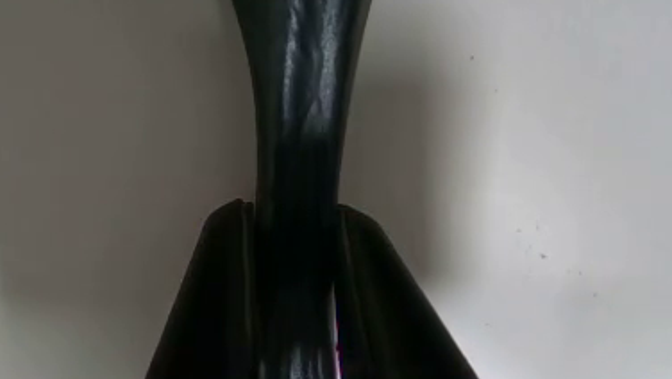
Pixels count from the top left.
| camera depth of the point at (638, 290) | 161 millimeters |
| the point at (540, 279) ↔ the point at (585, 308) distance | 16 millimeters |
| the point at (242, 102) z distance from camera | 129 millimeters |
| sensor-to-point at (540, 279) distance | 155 millimeters |
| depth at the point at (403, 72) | 132 millimeters |
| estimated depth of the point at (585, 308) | 160 millimeters |
